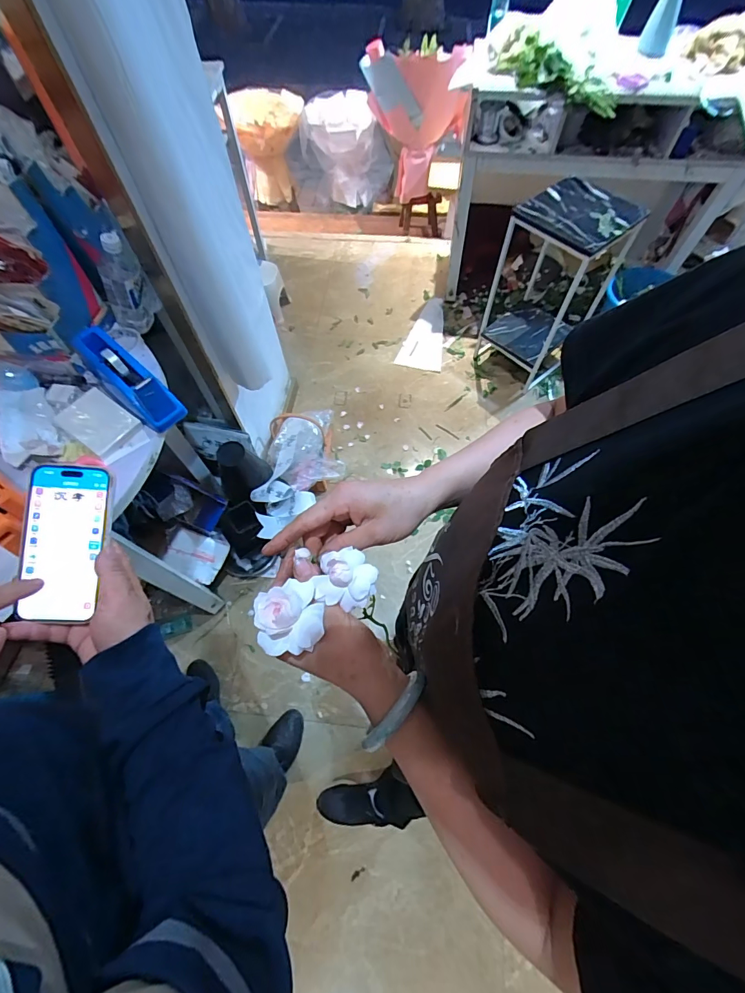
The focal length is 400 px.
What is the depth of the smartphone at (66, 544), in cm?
38.1
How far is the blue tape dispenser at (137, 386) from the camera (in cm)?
75.7
